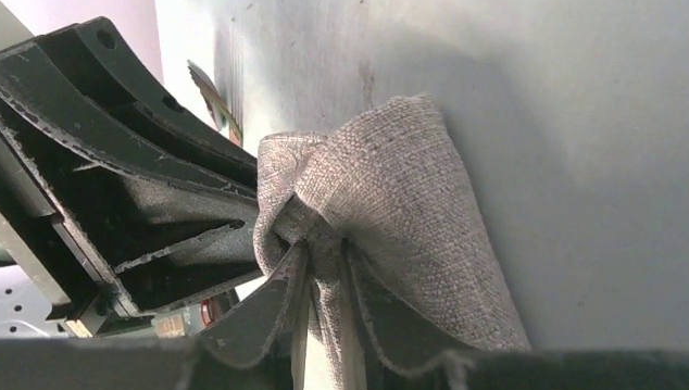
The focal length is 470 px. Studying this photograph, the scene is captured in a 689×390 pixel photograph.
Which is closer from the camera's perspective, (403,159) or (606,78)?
(606,78)

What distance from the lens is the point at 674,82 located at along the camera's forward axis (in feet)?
0.231

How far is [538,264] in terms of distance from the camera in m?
0.100

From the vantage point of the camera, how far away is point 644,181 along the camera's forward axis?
77mm

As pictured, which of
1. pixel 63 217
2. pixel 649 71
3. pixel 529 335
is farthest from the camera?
pixel 63 217

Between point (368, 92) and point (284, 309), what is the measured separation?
0.083 meters

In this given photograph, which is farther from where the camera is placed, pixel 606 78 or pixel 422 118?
pixel 422 118

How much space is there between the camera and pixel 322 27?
0.171m

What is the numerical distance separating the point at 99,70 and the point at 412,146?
118 mm

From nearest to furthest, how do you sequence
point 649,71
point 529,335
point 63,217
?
point 649,71 → point 529,335 → point 63,217

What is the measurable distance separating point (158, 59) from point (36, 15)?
154 millimetres

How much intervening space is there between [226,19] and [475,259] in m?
0.237

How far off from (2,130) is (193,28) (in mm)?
266

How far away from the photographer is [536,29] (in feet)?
0.296

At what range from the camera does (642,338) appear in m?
0.082

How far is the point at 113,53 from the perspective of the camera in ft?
0.550

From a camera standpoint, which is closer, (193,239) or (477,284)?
(477,284)

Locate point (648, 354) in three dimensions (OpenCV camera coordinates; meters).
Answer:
(0.022, 0.011, 0.034)

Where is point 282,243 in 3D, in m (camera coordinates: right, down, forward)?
(-0.020, 0.015, 0.145)

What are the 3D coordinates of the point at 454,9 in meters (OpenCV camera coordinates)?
(0.025, -0.043, 0.109)

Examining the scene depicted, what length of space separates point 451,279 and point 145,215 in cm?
11.2

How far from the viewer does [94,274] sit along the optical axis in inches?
6.46

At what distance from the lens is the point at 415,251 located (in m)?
0.114
